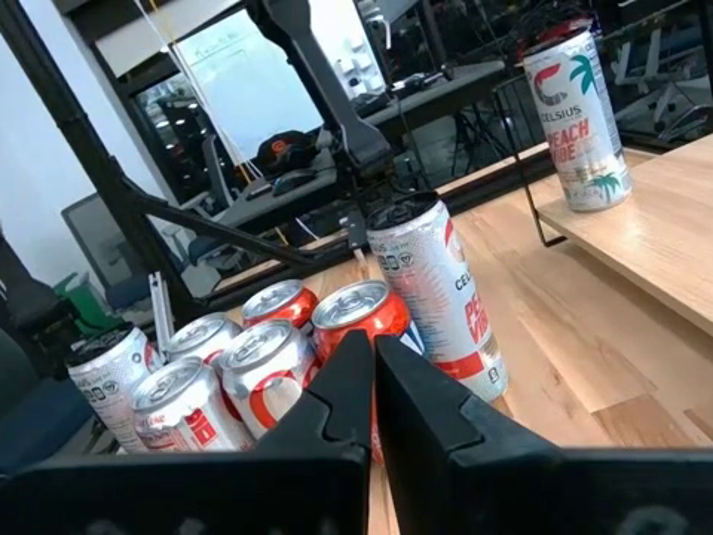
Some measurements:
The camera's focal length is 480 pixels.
**Question:** The surface at (x=511, y=204) and the surface at (x=519, y=254): distance?
**Answer:** I get 170 millimeters.

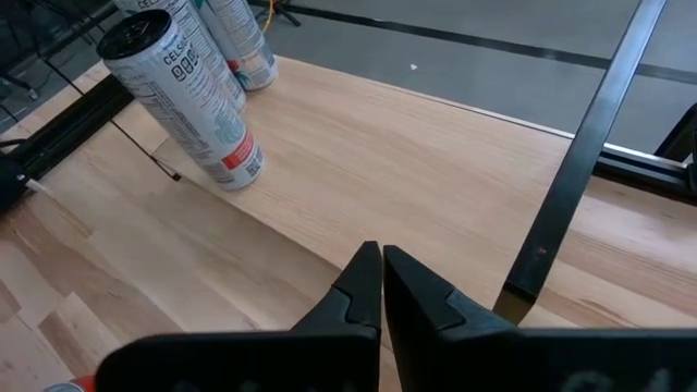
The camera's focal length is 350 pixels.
**Question:** The surface at (x=332, y=171) and the surface at (x=594, y=135): distance?
**Answer:** I get 229 millimeters.

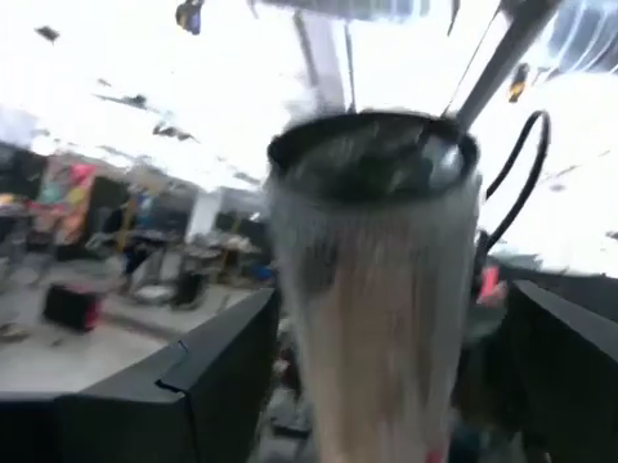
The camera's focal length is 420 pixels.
**Question:** The surface at (x=138, y=272) and the surface at (x=45, y=236): distance?
**Answer:** I get 1084 millimeters.

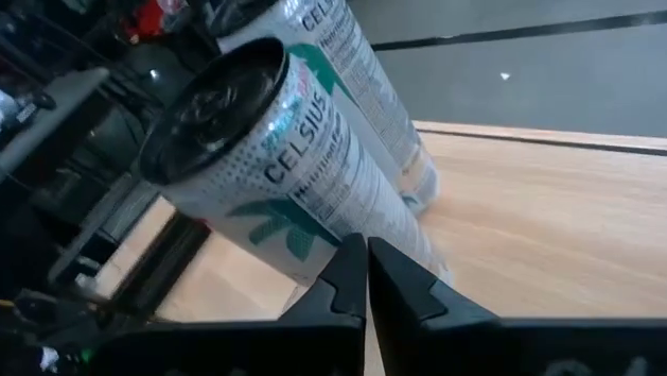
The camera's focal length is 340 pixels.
**Question:** The surface at (x=435, y=226) and the surface at (x=468, y=130): distance?
**Answer:** I get 124 millimeters.

